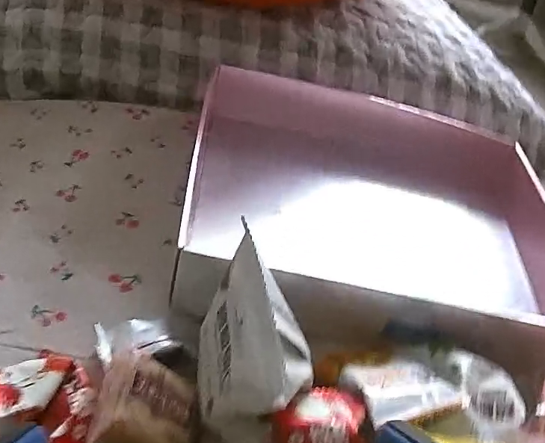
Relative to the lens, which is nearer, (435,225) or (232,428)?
(232,428)

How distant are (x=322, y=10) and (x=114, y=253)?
287mm

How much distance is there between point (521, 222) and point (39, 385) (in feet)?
1.150

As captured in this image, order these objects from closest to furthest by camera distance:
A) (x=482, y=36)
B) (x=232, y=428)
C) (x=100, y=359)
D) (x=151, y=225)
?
(x=232, y=428)
(x=100, y=359)
(x=151, y=225)
(x=482, y=36)

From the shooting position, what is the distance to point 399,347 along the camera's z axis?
27.5 cm

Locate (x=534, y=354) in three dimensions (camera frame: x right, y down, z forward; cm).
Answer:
(15.2, 7.0, 28.6)

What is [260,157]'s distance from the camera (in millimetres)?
392

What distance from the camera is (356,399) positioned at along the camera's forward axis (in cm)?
22.8

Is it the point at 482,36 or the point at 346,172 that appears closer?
the point at 346,172

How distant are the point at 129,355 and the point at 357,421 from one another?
0.096 metres

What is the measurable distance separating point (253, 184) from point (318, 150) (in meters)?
0.073

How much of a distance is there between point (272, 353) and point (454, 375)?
0.373ft

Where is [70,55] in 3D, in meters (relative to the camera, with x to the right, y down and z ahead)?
(-0.147, -0.128, 0.386)

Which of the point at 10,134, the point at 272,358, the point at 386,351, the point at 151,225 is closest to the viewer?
the point at 272,358

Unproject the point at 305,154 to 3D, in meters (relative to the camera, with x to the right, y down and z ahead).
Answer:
(0.024, -0.050, 0.408)

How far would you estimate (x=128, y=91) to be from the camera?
40.9cm

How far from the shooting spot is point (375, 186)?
1.317 feet

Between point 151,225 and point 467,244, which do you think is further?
point 467,244

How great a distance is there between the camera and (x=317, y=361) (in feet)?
0.883

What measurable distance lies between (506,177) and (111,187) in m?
0.305

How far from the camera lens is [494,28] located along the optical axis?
1.737 meters

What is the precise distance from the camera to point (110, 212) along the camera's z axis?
0.323m

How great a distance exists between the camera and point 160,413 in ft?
0.691
